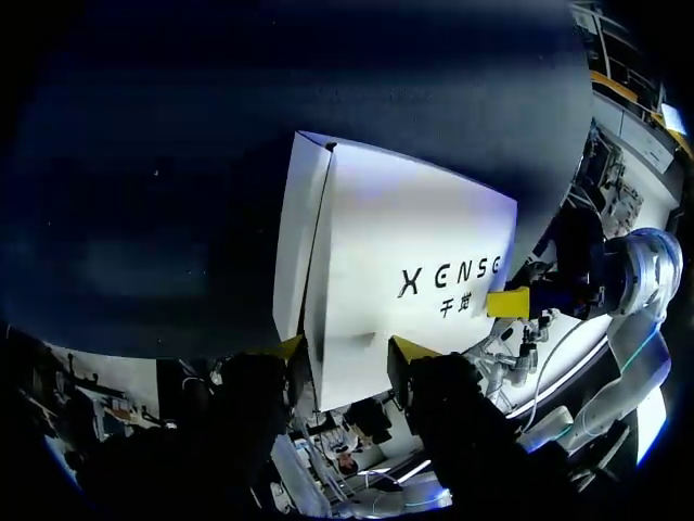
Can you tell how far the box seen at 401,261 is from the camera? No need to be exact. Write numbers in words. eleven centimetres
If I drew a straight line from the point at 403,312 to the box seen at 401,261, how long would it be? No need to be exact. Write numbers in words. three centimetres
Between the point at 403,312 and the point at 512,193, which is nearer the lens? the point at 403,312
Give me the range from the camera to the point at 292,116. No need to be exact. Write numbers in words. nine centimetres
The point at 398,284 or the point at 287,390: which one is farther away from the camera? the point at 398,284
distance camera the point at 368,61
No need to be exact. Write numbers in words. nine centimetres
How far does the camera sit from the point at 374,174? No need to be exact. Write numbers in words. nine centimetres
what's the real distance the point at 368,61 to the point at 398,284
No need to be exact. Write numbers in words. twelve centimetres
